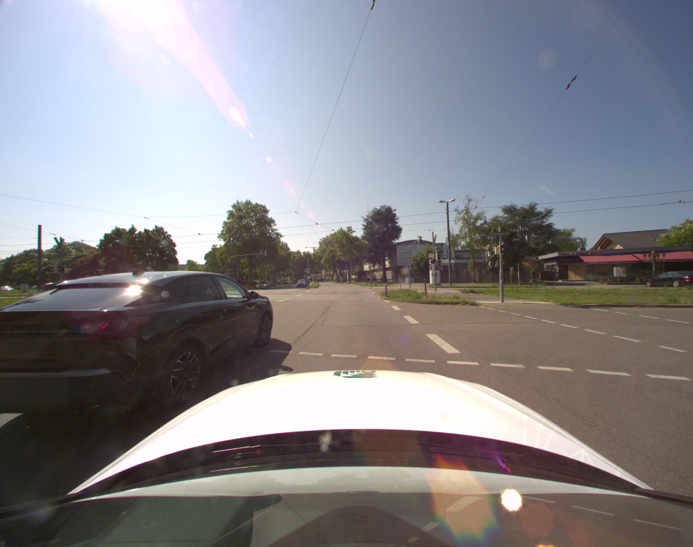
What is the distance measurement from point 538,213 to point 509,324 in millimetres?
63197

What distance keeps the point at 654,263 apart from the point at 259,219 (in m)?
62.2

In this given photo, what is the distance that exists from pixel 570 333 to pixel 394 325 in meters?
4.38

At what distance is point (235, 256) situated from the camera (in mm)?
49464

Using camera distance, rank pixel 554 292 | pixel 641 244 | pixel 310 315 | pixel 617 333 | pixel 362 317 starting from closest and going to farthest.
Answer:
1. pixel 617 333
2. pixel 362 317
3. pixel 310 315
4. pixel 554 292
5. pixel 641 244

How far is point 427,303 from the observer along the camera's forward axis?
509 inches

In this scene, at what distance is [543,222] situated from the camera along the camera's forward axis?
5514cm

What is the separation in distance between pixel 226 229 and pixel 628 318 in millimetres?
60611

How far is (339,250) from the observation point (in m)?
56.2

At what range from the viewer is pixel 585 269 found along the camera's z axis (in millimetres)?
33931

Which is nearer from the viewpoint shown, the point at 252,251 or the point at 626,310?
the point at 626,310

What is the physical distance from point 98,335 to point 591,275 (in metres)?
45.7

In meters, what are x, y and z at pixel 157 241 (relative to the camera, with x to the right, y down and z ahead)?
(-37.72, -5.83, 50.55)

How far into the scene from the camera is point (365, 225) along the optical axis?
208 feet

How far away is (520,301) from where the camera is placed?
13.0 meters

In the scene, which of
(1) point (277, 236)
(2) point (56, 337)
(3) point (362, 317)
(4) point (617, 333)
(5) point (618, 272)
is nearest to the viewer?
(2) point (56, 337)

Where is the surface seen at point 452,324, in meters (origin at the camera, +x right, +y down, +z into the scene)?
(3.03, 1.56, 7.80)

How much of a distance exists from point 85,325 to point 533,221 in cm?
7710

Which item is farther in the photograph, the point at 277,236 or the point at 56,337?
the point at 277,236

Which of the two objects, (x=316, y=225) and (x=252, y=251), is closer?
(x=316, y=225)

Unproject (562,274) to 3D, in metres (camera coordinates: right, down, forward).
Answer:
(30.17, 0.35, 36.96)

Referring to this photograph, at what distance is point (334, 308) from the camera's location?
12187mm

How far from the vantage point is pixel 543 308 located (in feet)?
35.1
